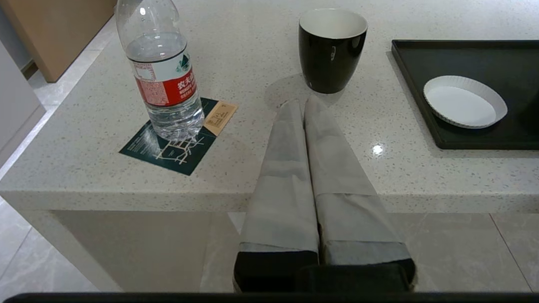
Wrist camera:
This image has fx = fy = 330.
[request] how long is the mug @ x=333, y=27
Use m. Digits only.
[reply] 0.121
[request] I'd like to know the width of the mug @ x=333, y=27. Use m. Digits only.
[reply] 0.080
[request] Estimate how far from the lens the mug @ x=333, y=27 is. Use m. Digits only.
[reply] 0.469
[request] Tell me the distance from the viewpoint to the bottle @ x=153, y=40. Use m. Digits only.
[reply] 0.308
